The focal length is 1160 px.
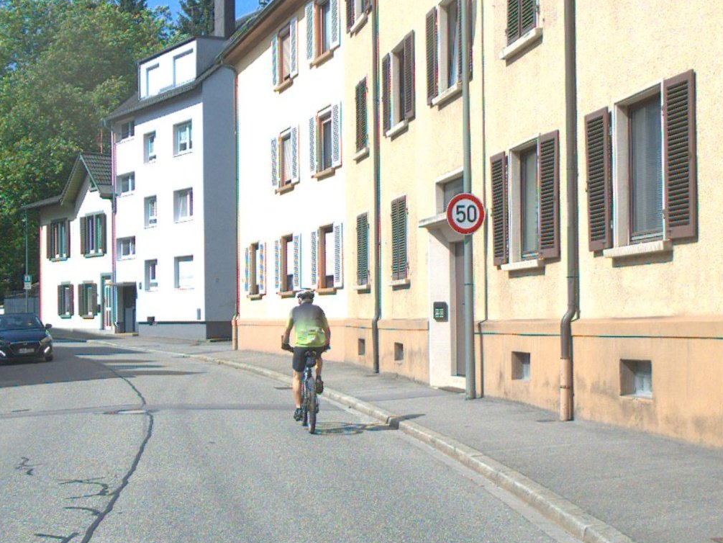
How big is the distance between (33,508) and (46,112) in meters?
71.6

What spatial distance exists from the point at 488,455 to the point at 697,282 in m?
2.54

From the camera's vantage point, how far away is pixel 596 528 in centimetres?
780

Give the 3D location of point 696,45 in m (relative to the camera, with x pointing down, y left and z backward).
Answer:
(-2.05, -3.19, -11.43)

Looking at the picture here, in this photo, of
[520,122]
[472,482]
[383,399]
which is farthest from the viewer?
[383,399]

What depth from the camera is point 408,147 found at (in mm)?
22365

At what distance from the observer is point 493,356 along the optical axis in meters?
17.2

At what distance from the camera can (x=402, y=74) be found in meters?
23.6

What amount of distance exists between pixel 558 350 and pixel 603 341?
1.39 meters

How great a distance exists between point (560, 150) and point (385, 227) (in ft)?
32.1

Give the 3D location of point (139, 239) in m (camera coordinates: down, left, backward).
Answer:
(-1.44, 10.48, -54.20)

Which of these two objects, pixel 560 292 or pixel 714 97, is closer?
pixel 714 97

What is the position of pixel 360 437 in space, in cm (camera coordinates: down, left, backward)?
(189, 2, -1391)

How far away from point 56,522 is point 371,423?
811cm

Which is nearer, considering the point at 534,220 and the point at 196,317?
the point at 534,220

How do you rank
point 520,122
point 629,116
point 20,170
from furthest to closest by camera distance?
point 20,170 → point 520,122 → point 629,116

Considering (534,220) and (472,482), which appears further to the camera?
(534,220)

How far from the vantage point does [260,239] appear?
35.8 meters

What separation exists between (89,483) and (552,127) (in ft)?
25.5

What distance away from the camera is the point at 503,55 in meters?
16.7

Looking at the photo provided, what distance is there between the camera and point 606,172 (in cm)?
1327

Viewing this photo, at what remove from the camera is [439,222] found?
1748 cm

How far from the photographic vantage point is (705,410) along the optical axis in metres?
11.0
